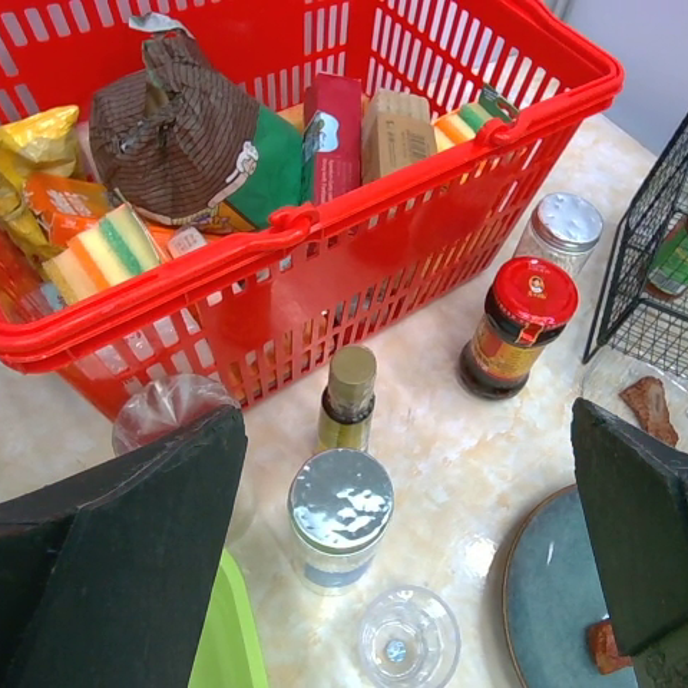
If the red-lidded jar located at [532, 297] were turned to face away from the silver-lidded jar located at [341, 493], which way would it face in the image, right or left?
Answer:
right
Suppose the picture is reflected across a vertical line. Would the red-lidded jar located at [532, 297] then sit to the right or left of the small bottle located at [347, 400]?
Answer:
left
